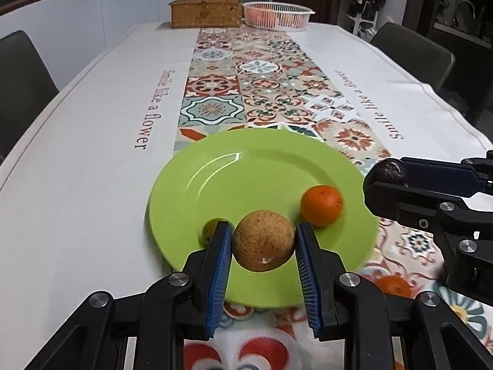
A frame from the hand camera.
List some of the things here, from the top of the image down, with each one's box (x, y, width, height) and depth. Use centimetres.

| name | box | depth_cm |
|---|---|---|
| white plastic basket | [243, 1, 72, 30] | 84.6 |
| dark gray chair | [371, 22, 84, 70] | 61.3 |
| green plate | [147, 128, 231, 180] | 29.1 |
| green grape | [201, 218, 25, 28] | 20.9 |

